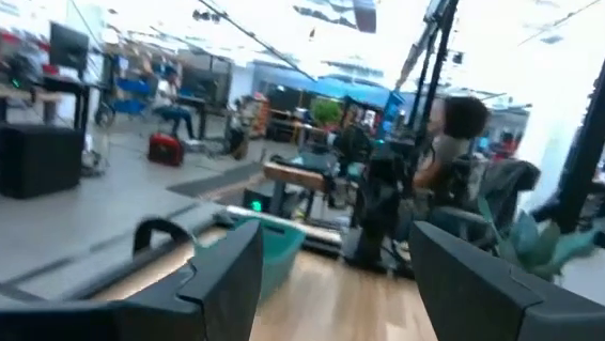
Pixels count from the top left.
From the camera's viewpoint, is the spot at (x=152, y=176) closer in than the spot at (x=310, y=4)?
yes
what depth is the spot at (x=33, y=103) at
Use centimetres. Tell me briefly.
Roughly 323 centimeters.
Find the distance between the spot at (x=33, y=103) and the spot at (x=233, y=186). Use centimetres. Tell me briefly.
Approximately 211 centimeters.
